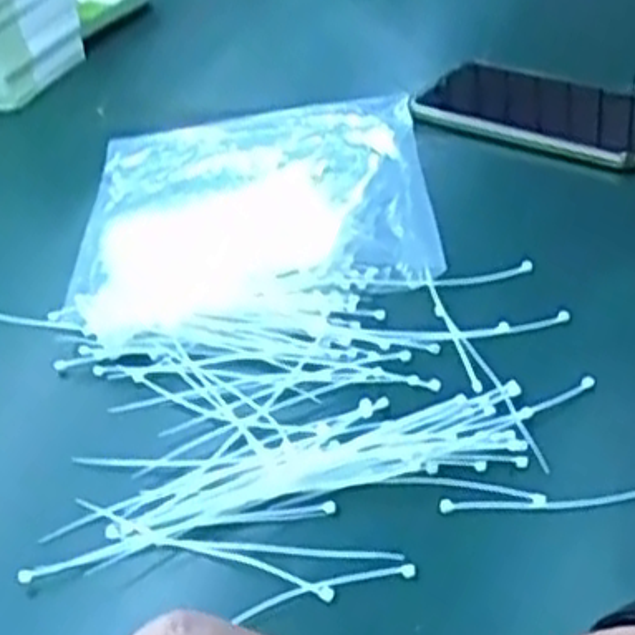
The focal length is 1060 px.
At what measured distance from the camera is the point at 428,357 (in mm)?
479

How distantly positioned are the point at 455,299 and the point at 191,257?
0.139 metres

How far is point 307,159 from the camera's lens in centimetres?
63.2

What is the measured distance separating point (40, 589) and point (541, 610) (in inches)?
7.53

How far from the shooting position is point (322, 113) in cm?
66.6

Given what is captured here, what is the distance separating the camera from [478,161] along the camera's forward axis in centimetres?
62.0

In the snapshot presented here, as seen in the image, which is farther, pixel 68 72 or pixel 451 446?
pixel 68 72

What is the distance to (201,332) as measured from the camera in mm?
506

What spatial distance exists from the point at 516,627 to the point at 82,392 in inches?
9.18

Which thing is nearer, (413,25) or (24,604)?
(24,604)

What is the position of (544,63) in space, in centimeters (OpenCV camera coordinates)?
(18.0, -20.1, 82.7)

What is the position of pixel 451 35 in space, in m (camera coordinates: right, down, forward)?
(0.110, -0.231, 0.859)

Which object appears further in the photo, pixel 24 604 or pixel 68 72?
pixel 68 72

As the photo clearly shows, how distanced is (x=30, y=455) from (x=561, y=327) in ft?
0.815

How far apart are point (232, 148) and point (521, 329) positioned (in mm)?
250

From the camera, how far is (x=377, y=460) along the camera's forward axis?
1.395 feet

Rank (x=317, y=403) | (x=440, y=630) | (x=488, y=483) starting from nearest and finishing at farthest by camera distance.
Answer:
1. (x=440, y=630)
2. (x=488, y=483)
3. (x=317, y=403)

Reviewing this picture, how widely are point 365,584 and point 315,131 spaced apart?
1.120ft

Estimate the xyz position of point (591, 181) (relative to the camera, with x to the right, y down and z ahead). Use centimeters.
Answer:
(15.6, -7.7, 59.4)

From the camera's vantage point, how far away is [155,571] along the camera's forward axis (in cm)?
40.9

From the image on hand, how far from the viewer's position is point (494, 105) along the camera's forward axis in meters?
0.636

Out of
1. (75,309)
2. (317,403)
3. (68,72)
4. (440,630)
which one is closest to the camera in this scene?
(440,630)

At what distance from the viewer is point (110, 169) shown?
655mm
